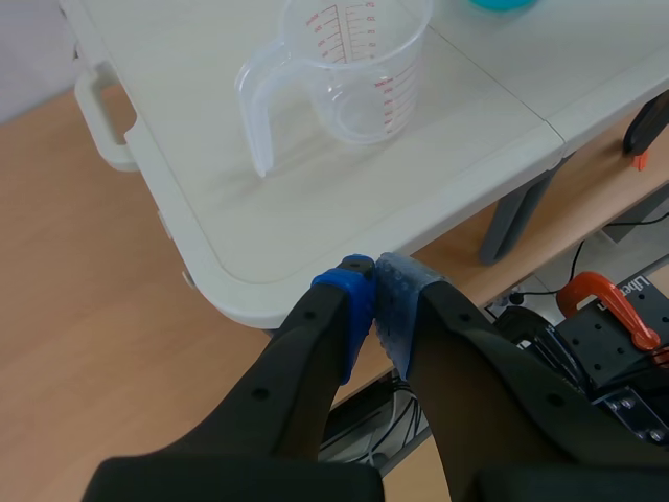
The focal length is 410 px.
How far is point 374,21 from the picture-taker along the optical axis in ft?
0.943

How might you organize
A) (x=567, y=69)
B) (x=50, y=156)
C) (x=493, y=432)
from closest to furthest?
(x=493, y=432) → (x=567, y=69) → (x=50, y=156)

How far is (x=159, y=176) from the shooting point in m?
0.317

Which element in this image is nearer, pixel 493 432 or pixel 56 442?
pixel 493 432

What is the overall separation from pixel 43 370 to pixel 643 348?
673mm

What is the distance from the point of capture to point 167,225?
297 mm

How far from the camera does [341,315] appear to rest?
10.0 centimetres

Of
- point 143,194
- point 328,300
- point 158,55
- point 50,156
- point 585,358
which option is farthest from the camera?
point 50,156

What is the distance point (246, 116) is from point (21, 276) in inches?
19.31

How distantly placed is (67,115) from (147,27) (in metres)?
0.389

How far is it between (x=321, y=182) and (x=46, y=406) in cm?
44.2

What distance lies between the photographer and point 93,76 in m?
0.390

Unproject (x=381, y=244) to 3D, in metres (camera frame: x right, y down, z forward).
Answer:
(0.029, -0.010, 0.276)

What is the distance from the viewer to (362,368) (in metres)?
0.464

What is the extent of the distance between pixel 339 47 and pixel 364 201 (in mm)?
118

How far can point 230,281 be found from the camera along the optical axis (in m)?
0.274

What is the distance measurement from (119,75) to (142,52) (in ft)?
0.111

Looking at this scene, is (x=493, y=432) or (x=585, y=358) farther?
(x=585, y=358)

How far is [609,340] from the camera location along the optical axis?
413mm

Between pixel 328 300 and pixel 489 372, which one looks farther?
pixel 328 300

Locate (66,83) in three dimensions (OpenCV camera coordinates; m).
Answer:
(-0.473, -0.307, 0.708)

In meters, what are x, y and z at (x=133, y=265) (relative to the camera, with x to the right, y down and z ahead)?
(-0.274, 0.008, 0.548)

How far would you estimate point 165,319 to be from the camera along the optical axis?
20.15 inches
